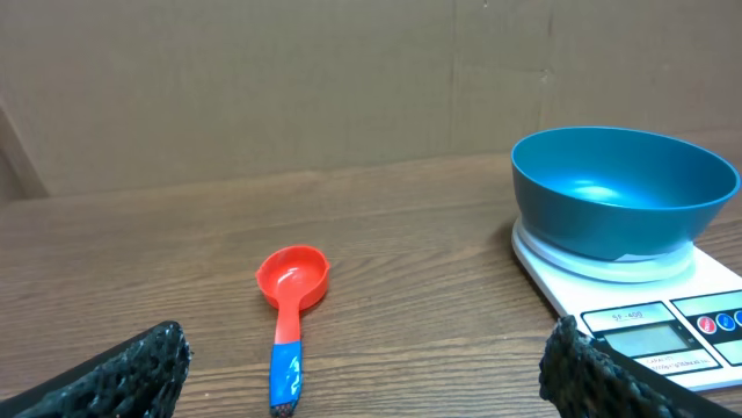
(1) gripper to the TARE button @ 707,325: go left or go right?
Solution: right
(2) What lateral correction lines the TCP up with the scoop @ 292,273, in meters? Digits only. Count right as positive.
Solution: -0.077
(3) Please report the distance between the fingertips and the blue bowl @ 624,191. Answer in meters. Digits only.
Solution: 0.388
